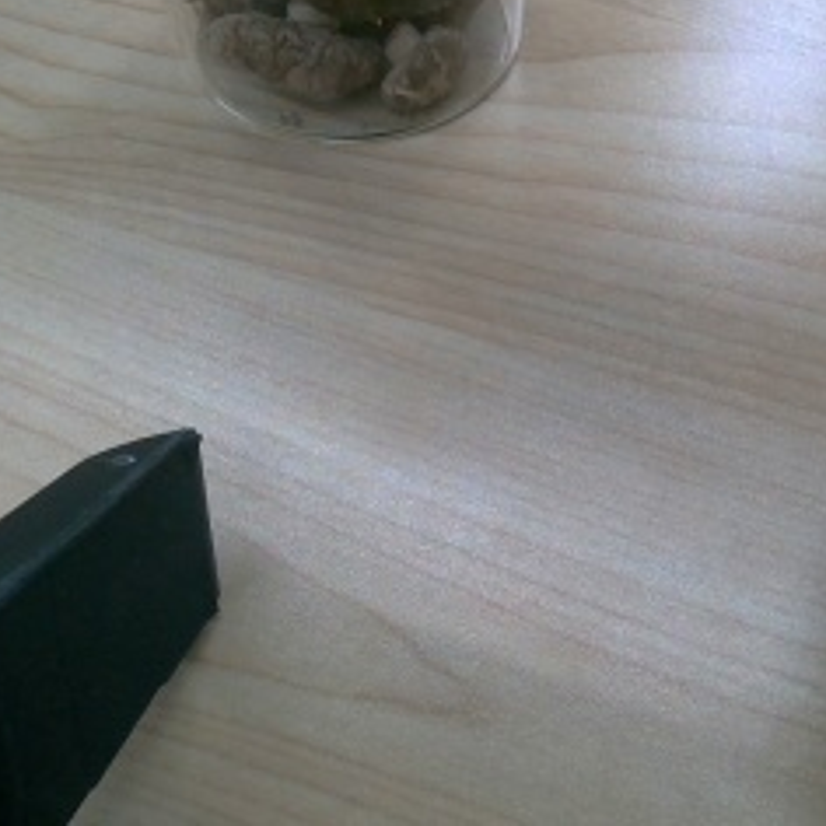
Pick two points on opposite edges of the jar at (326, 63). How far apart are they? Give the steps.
Physical size: about 5.4 cm
Edge pixels: (197, 63), (509, 63)
Size in the image = 509 - 197 = 312 px
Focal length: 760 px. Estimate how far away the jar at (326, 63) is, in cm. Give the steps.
Depth = focal length * physical size / size in the image = 760 * 5.4 / 312 = 13.2 cm
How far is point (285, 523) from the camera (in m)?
0.101
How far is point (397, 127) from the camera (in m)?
0.133
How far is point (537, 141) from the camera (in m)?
0.136
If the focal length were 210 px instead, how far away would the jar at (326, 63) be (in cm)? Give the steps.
Depth = focal length * physical size / size in the image = 210 * 5.4 / 312 = 3.6 cm
